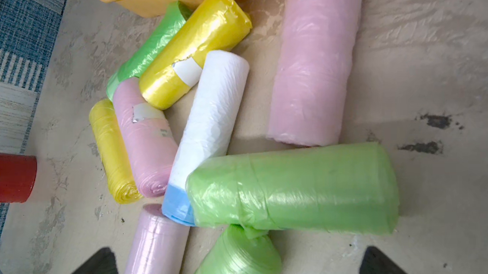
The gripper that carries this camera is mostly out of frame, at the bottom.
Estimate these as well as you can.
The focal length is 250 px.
fingertips to the short green roll seen at (294, 187): 71 mm.
